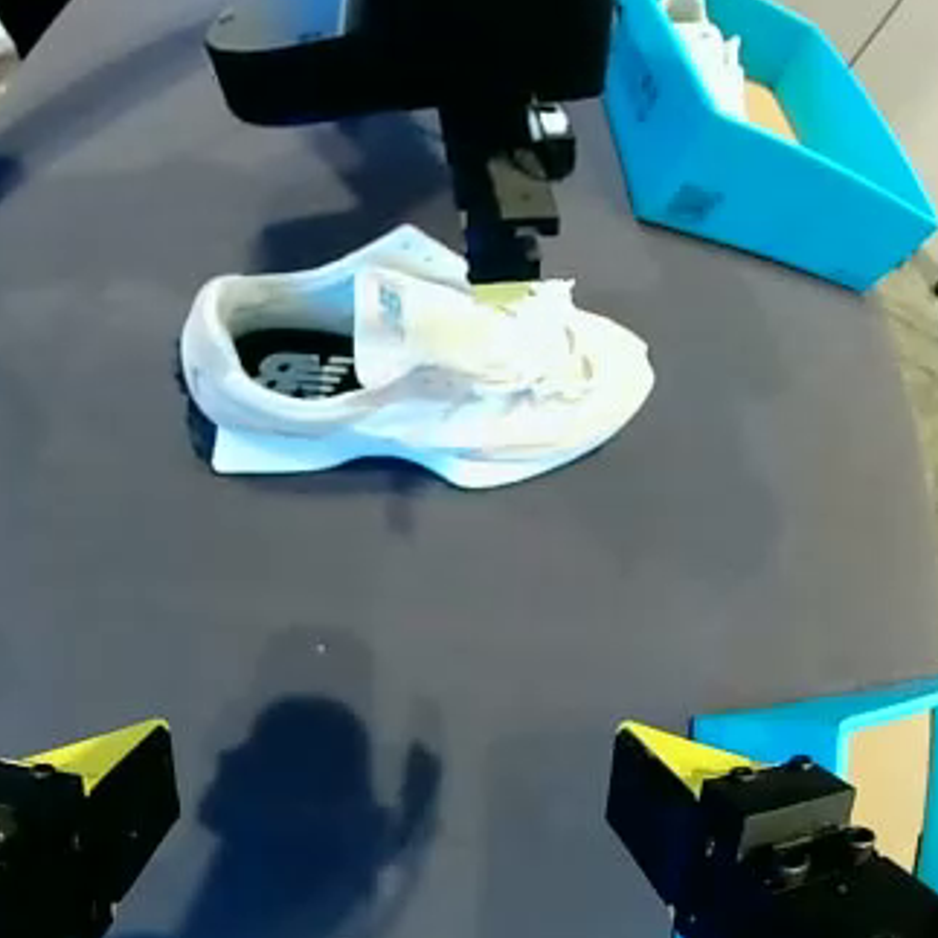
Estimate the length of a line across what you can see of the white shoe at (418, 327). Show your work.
Real size ≈ 12.2 cm
Opposite edges: (410, 460), (424, 236)
Size in the image = √((424 − 410)² + (460 − 236)²) = 224 px
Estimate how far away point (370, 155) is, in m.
0.45
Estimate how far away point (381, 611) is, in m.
0.36
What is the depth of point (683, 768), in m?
0.09
